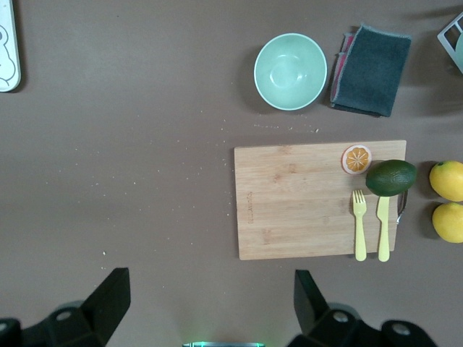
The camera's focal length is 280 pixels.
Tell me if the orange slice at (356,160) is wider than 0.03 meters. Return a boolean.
true

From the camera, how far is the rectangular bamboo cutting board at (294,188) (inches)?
22 inches

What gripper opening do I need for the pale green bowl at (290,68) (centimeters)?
12 centimeters

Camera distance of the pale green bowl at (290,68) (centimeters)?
49 centimeters

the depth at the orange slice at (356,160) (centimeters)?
53 centimeters

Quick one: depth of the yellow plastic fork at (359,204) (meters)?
0.55 meters

